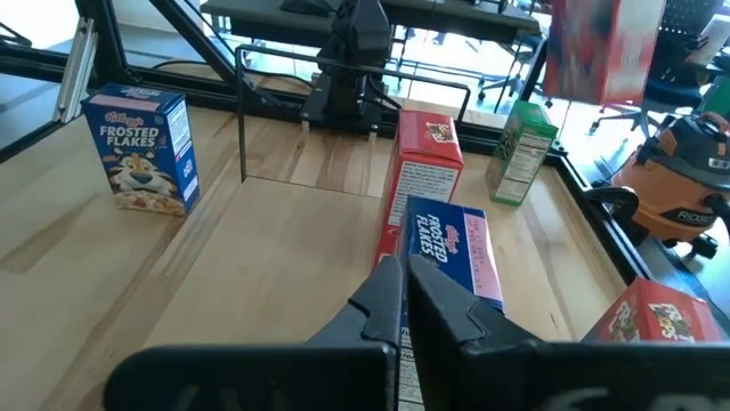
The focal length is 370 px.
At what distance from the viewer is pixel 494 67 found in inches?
133.55

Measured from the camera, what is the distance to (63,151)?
45.0cm

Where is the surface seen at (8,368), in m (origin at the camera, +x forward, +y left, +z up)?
(0.256, 0.252, -0.112)

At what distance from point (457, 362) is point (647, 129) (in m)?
3.88

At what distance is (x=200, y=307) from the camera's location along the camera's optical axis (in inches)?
10.48

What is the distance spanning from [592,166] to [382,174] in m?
2.67

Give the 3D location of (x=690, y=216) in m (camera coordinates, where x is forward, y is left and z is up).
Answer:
(1.783, -1.556, -0.044)

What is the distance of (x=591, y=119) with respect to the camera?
3.39 m

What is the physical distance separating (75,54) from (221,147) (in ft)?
0.79

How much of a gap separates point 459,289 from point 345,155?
47.9cm

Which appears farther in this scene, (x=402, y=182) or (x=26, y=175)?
(x=26, y=175)

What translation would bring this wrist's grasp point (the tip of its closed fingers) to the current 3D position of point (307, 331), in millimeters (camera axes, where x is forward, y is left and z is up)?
(157, 56, -71)

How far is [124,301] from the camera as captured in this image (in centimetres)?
30.8

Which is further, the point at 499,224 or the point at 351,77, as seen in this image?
the point at 351,77

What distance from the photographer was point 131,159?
35.2cm

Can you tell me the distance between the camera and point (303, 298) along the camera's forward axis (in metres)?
0.29

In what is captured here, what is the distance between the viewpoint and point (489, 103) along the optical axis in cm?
326.3

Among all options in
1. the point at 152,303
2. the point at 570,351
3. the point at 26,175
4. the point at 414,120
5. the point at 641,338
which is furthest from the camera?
the point at 26,175

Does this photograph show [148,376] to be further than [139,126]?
No

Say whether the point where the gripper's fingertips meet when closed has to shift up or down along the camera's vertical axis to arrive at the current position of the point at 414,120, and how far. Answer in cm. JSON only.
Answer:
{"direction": "up", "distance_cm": 8.3}

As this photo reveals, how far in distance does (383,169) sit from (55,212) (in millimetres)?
381

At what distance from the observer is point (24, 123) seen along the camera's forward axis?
481mm

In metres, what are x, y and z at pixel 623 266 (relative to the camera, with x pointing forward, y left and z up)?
(0.435, -0.299, -0.070)

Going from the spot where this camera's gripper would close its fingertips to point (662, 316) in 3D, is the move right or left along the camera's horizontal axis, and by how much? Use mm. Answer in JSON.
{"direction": "right", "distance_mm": 168}

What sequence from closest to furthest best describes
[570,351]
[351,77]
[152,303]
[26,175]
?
[570,351] → [152,303] → [26,175] → [351,77]

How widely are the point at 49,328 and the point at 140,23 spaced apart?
3794mm

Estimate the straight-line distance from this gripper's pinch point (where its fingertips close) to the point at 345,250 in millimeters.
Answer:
228
